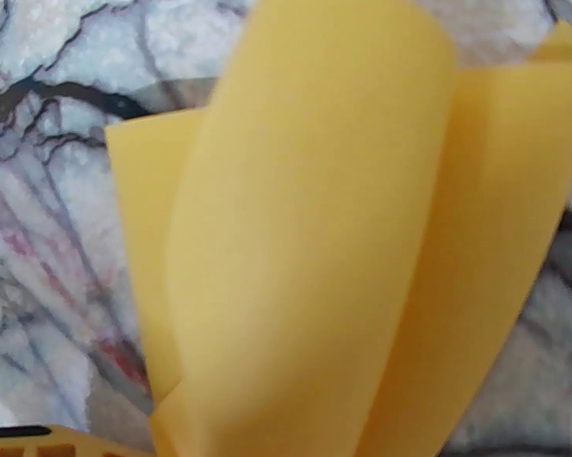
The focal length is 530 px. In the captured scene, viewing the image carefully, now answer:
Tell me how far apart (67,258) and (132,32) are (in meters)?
0.058

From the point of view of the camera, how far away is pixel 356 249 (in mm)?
74

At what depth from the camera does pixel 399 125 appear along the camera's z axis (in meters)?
0.069

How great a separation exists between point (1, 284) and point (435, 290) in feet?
0.431

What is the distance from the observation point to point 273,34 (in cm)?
7.7

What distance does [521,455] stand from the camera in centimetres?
6.8

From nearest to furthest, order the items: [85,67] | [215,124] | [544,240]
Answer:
[544,240] → [215,124] → [85,67]

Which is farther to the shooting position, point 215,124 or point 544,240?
point 215,124

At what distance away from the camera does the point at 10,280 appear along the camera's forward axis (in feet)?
0.459

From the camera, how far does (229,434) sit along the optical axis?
8.8cm

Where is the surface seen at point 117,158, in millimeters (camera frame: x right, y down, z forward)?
(-34, -15, 102)

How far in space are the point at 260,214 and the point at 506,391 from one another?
0.047 metres

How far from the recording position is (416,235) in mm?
71

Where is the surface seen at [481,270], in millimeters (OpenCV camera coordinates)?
(27, 5, 68)

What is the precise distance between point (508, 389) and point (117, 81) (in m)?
0.092

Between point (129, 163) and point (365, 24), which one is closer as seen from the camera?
point (365, 24)

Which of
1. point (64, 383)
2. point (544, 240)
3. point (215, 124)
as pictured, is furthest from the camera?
point (64, 383)

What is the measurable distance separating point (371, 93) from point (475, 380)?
0.043 meters

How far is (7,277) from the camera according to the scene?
140 millimetres

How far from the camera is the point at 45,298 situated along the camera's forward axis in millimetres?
129

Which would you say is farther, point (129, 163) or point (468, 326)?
point (129, 163)

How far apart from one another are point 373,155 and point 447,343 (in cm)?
2.8

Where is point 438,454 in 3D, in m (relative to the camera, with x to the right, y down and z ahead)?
(0.026, 0.035, 0.076)
